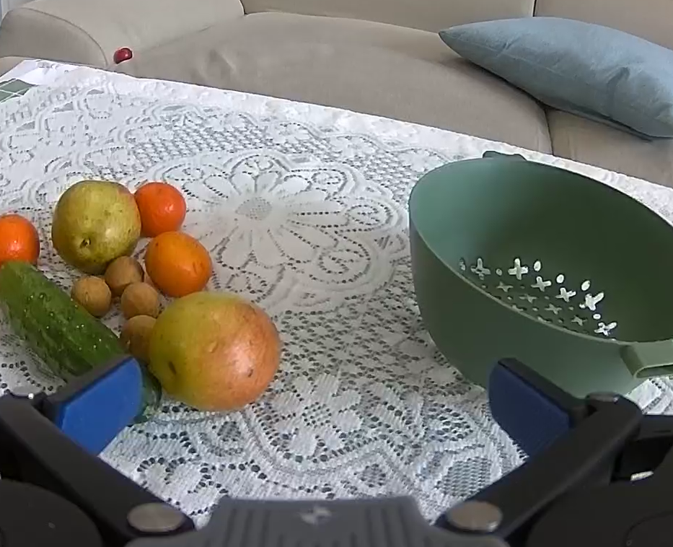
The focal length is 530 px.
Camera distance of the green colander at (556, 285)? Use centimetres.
Looks like 39.3 centimetres.
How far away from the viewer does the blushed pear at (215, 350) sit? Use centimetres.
I'd estimate 24.4 centimetres.
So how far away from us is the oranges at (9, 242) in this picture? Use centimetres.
About 32.2 centimetres from the camera.
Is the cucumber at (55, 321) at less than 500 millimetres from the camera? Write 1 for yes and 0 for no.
1
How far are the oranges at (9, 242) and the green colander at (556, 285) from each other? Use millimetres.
Approximately 399 millimetres.
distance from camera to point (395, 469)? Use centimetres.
25.9 centimetres, roughly.
